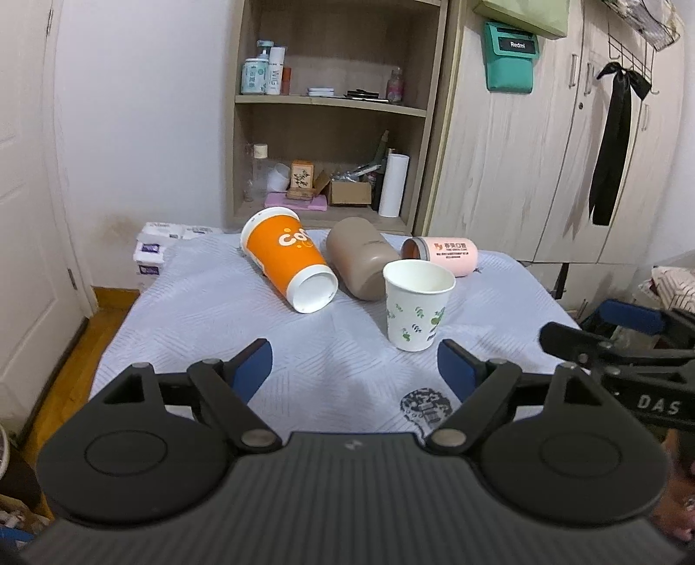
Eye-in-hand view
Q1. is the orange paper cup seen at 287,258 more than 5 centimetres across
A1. Yep.

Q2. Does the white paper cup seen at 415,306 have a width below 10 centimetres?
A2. Yep.

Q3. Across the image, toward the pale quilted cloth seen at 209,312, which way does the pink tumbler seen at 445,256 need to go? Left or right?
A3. left

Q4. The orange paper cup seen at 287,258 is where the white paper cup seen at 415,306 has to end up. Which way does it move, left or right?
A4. left

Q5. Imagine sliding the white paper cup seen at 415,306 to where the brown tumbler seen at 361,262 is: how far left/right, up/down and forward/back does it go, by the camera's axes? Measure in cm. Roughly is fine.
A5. 5 to the left, 4 up and 7 forward

